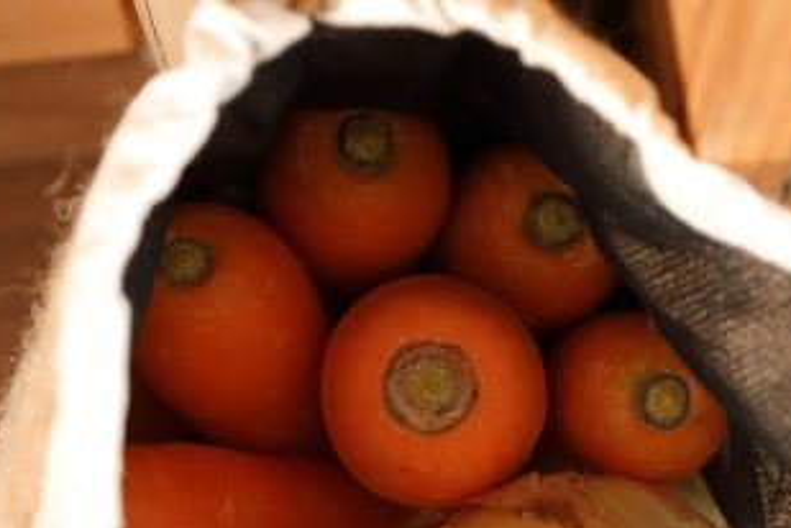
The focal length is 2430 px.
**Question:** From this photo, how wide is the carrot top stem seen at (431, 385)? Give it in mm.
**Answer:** 19 mm

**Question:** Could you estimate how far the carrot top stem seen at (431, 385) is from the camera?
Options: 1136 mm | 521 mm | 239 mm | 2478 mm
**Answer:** 521 mm

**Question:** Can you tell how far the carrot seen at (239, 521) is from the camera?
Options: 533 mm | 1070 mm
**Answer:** 533 mm

